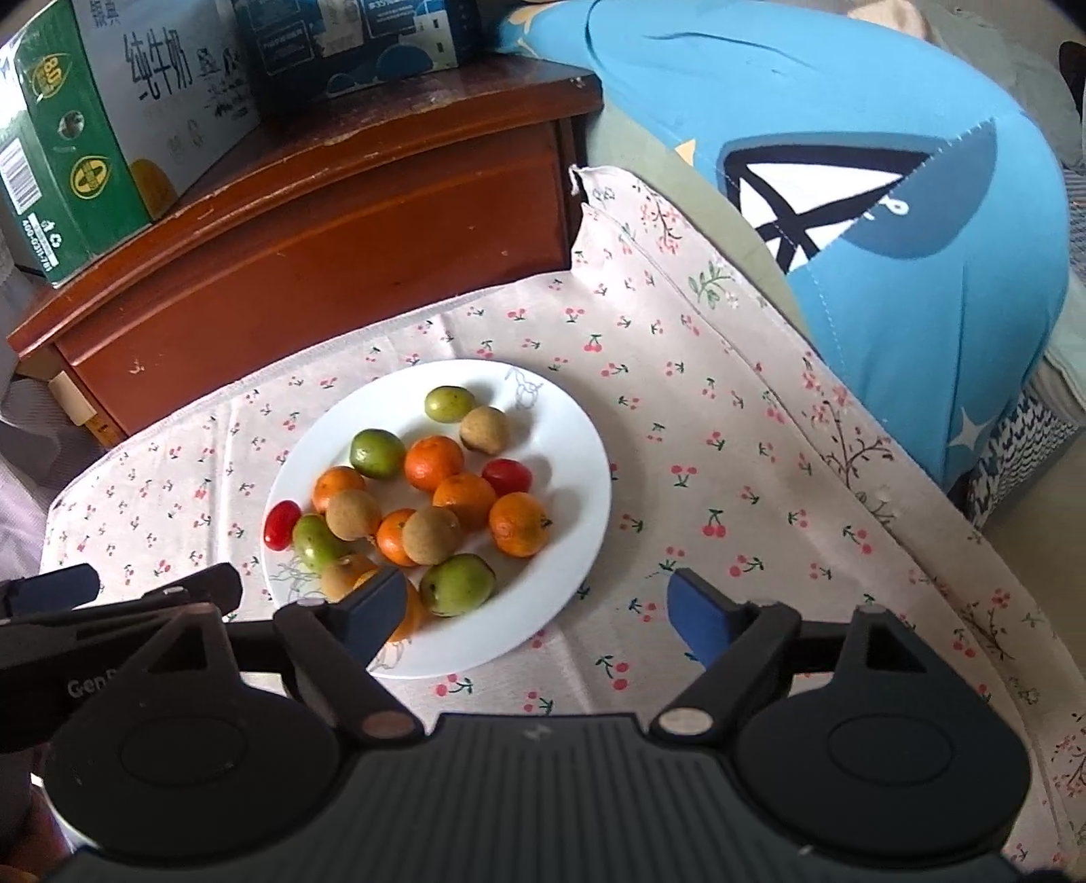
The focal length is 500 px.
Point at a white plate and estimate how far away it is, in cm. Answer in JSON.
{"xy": [556, 439], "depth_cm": 28.9}
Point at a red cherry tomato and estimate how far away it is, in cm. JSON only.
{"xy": [280, 522], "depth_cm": 25.9}
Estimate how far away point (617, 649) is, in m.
0.221
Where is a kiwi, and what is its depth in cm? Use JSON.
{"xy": [432, 532], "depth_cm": 22.8}
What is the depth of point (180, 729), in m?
0.045
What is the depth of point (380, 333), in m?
0.382
